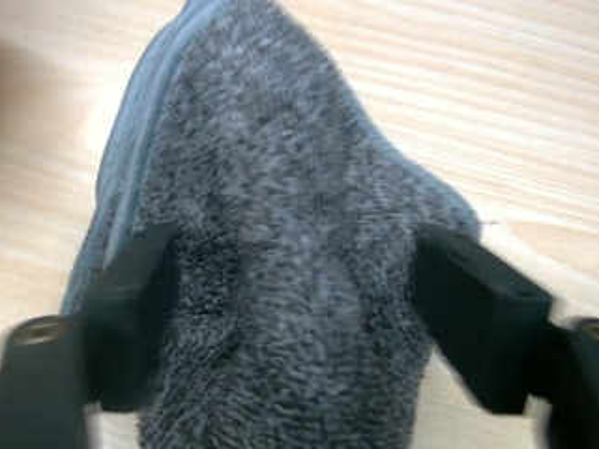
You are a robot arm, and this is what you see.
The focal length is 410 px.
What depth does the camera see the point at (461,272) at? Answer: Roughly 8.2 cm from the viewpoint.
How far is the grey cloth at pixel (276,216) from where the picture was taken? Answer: About 12.4 cm.
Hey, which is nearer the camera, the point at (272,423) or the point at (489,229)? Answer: The point at (272,423) sits closer.
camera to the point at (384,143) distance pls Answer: The point at (384,143) sits about 17.5 cm away.
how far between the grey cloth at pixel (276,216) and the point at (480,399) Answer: Estimated: 7.1 cm.
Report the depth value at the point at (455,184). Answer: Depth: 17.7 cm.
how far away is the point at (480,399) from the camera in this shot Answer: It's about 7.7 cm away.
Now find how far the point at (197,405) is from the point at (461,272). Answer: The distance is about 7.1 cm.
